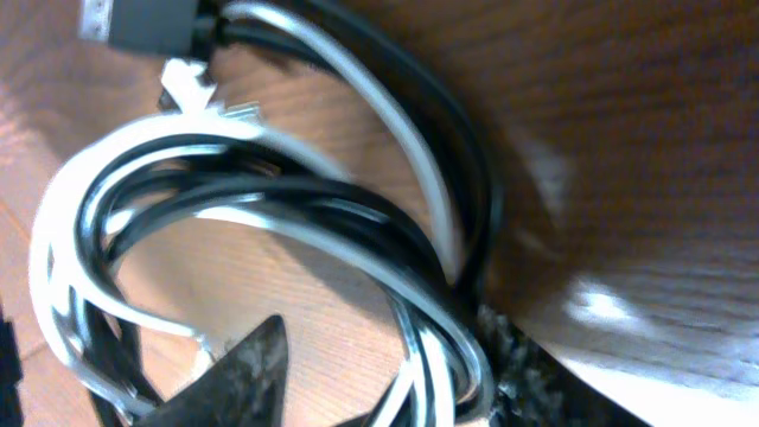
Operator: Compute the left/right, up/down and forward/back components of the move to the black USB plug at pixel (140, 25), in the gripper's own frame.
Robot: Left: 5.6 centimetres; up: 7.4 centimetres; forward: 2.8 centimetres.
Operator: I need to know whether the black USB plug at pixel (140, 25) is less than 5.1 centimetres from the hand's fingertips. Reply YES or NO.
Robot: NO.
